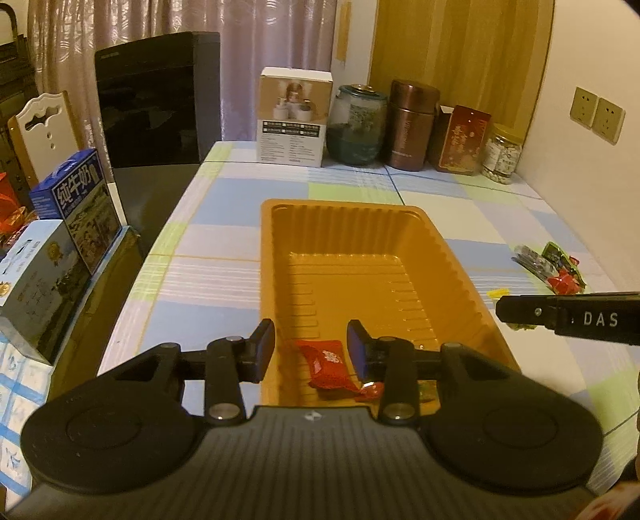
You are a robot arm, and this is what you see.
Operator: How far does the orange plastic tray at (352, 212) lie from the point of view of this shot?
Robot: 36.8 centimetres
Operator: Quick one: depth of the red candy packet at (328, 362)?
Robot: 23.5 centimetres
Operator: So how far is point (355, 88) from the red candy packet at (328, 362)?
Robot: 52.4 centimetres
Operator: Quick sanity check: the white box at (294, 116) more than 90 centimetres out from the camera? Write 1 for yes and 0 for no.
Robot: 0
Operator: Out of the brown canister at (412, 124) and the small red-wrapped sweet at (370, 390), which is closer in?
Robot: the small red-wrapped sweet
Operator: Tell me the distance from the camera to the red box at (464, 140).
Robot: 58.9 centimetres
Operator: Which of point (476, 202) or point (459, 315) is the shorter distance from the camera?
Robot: point (459, 315)
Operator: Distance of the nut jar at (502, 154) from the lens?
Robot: 60.5 centimetres
